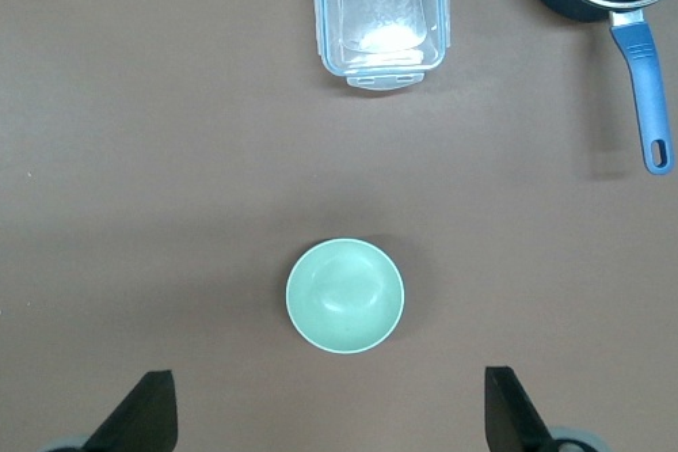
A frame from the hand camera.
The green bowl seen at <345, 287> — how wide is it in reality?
138 mm

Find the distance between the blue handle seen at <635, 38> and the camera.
Somewhere near 541 mm.

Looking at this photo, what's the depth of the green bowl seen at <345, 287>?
The depth is 641 mm.

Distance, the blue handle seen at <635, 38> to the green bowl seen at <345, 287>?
It comes to 423 mm.

